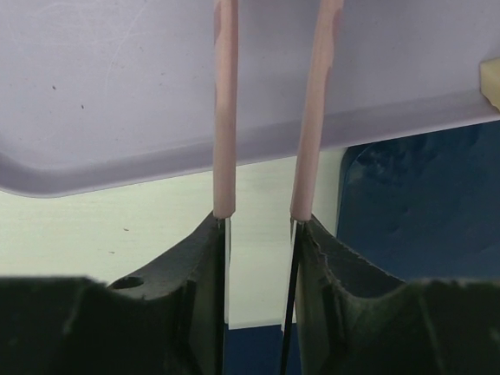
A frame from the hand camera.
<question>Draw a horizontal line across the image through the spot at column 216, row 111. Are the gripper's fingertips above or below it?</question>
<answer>Below</answer>
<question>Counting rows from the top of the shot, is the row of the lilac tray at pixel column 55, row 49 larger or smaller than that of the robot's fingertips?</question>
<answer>Smaller</answer>
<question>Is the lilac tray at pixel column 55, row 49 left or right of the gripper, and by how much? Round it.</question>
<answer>3 inches left</answer>
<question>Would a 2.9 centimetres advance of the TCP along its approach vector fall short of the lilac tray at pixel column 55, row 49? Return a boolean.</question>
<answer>True</answer>
